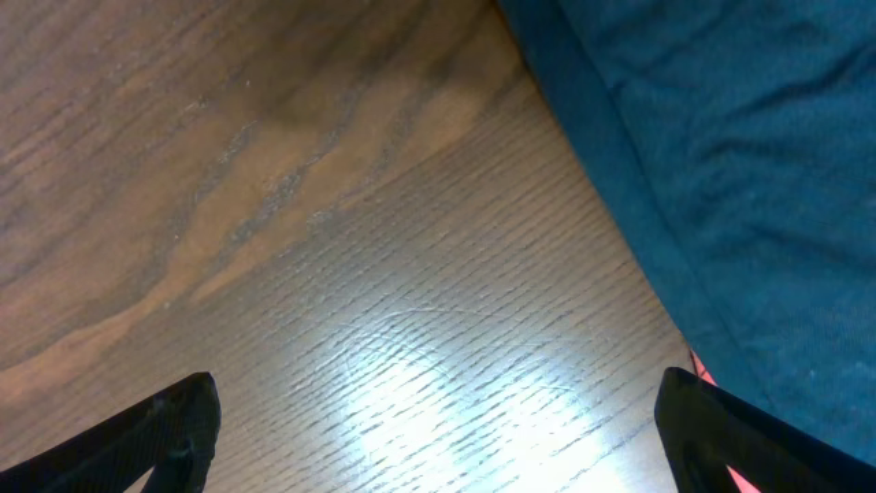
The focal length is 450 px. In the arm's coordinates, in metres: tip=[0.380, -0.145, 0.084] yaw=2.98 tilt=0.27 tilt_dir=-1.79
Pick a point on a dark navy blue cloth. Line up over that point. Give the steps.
Dark navy blue cloth: pixel (709, 95)
Going straight down, the gripper lands at: (431, 291)
Offset right in the picture ≈ 0.102 m
Offset up in the picture ≈ 0.077 m
Picture right, in the arm's axes = (cos(yaw), sin(yaw)) = (cos(2.98), sin(2.98)) = (-0.987, 0.161)
Picture up, in the arm's axes = (-sin(yaw), cos(yaw)) = (-0.161, -0.987)
Move = offset right × picture right + offset up × picture up = 0.102 × (-0.987, 0.161) + 0.077 × (-0.161, -0.987) = (-0.113, -0.060) m
Goal = tip + move = (0.380, -0.145) + (-0.113, -0.060) = (0.267, -0.205) m
Distance to move = √((-0.113)² + (-0.060)²) = 0.128 m
Lined up already (within 0.02 m)? 0.128 ≥ 0.02, so no
